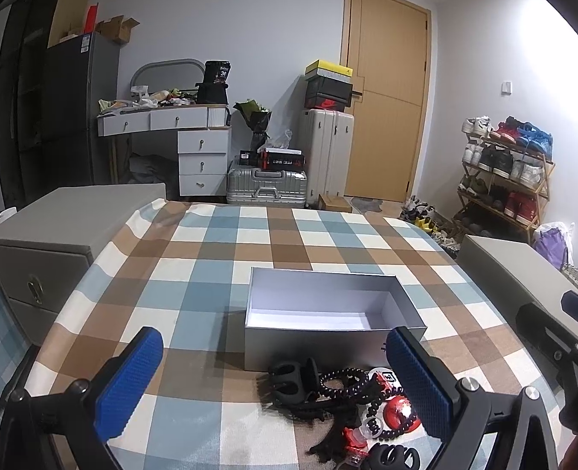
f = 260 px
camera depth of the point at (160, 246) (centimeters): 43.5
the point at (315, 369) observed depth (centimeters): 19.9
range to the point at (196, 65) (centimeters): 164.2
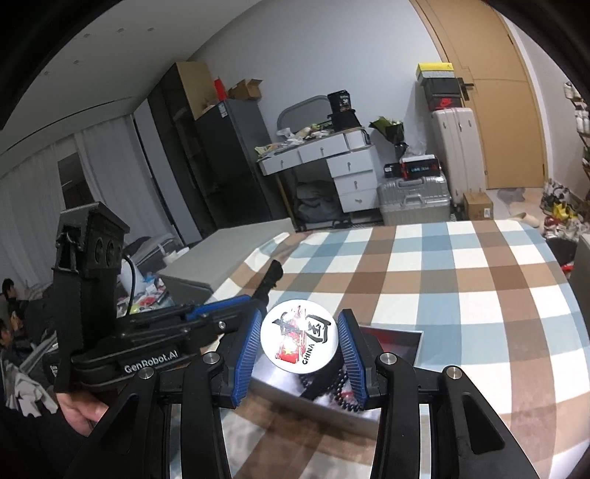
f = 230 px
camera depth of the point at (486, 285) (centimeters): 25.8
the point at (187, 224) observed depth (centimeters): 286.1
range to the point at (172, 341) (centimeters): 10.4
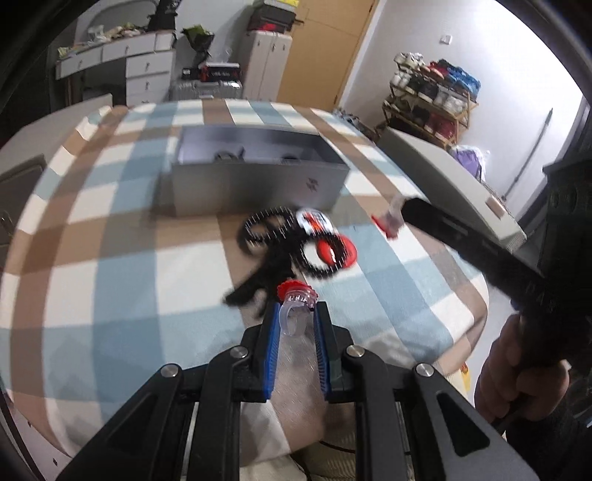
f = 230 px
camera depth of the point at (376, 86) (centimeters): 170.8
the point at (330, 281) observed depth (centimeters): 21.0
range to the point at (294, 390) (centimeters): 14.0
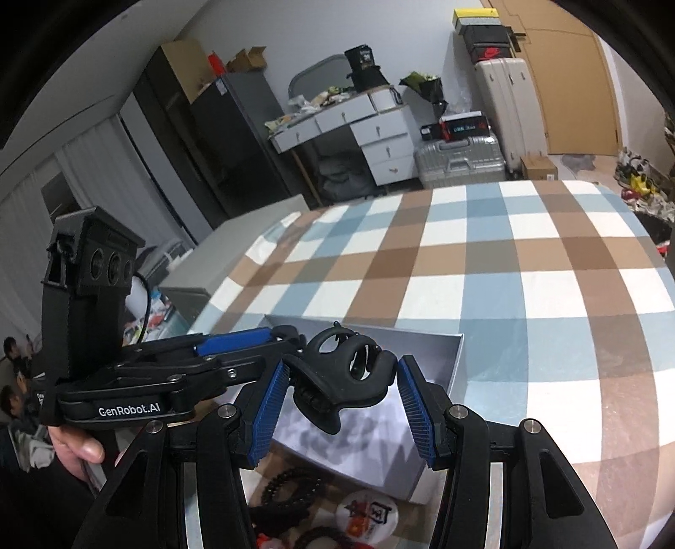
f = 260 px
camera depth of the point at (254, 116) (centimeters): 156.1
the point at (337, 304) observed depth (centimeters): 31.4
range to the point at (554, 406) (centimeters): 12.4
